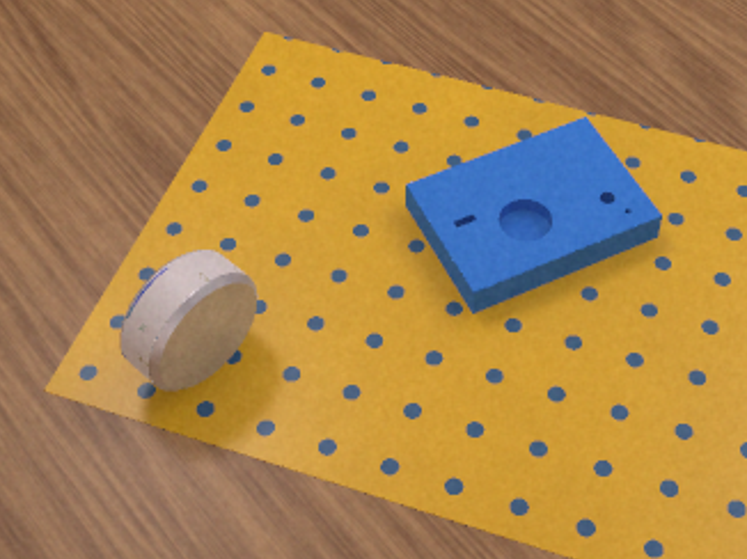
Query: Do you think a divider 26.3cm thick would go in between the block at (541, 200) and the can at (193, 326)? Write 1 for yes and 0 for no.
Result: 0
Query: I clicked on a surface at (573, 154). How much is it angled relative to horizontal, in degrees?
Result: about 0°
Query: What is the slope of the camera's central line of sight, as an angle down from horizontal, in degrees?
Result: about 54°
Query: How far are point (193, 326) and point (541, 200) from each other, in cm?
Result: about 25.2cm
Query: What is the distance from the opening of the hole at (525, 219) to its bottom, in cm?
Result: about 1.1cm
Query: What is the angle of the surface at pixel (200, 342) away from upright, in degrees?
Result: about 0°
